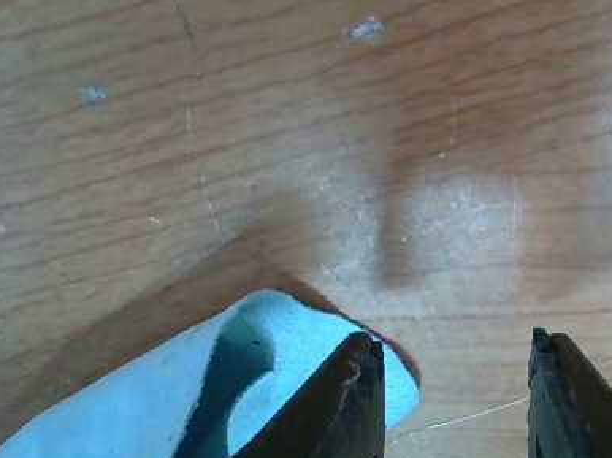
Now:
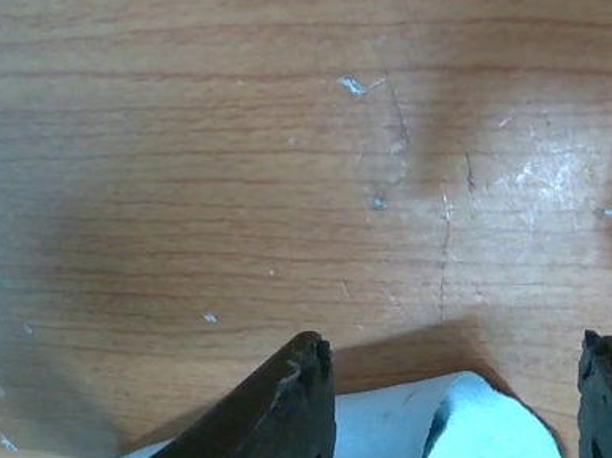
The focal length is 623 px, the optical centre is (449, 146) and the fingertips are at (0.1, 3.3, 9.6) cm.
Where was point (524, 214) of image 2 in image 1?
[263, 61]
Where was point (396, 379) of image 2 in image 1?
[188, 324]
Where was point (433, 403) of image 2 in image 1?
[218, 327]
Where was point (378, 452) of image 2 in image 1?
[157, 405]
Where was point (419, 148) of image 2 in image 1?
[114, 2]
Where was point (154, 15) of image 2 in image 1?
out of view
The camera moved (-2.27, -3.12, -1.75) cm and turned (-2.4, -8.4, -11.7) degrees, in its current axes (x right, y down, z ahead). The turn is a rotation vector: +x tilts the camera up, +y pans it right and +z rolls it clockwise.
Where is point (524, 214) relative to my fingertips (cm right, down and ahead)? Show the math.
Match in image 1: (263, 61)
Lens distortion: small
Without the rotation = (263, 61) rotated by (2.4, 8.4, 11.7) degrees = (380, 11)
Parallax in y = 11 - 214 = -203 px
Pixels from centre = 11 - 146 = -135 px
Depth = (focal length * move down - pixels from centre * move ahead) / parallax = (623 * (-3.12) - (-135) * (-1.75)) / (-203) = (-1943.76 - 236.25) / (-203) = -2180.01 / (-203) = 10.7 cm
Right of the camera = (x - centre x) * depth / focal length = (524 - 449) * 10.7 / 623 = 1.3 cm
Down from the camera = (y - centre y) * depth / focal length = (214 - 146) * 10.7 / 623 = 1.2 cm
From the fingertips = (right, down, depth) - fingertips = (1.3, 1.2, 10.7) - (0.1, 3.3, 9.6) = (1.2, -2.1, 1.1) cm
If I closed now, would that point be between the fingertips? no
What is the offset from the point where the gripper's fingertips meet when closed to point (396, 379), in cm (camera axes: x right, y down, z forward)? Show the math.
Match in image 1: (188, 324)
Lens distortion: small
Without the rotation = (188, 324) rotated by (2.4, 8.4, 11.7) degrees = (265, 244)
Parallax in y = 244 - 379 = -135 px
Pixels from centre = 244 - 146 = 98 px
Depth = (focal length * move down - pixels from centre * move ahead) / parallax = (623 * (-3.12) - 98 * (-1.75)) / (-135) = (-1943.76 - (-171.5)) / (-135) = -1772.26 / (-135) = 13.1 cm
Right of the camera = (x - centre x) * depth / focal length = (396 - 449) * 13.1 / 623 = -1.1 cm
Down from the camera = (y - centre y) * depth / focal length = (379 - 146) * 13.1 / 623 = 4.9 cm
From the fingertips = (right, down, depth) - fingertips = (-1.1, 4.9, 13.1) - (0.1, 3.3, 9.6) = (-1.2, 1.6, 3.5) cm
If I closed now, would that point be between the fingertips? no
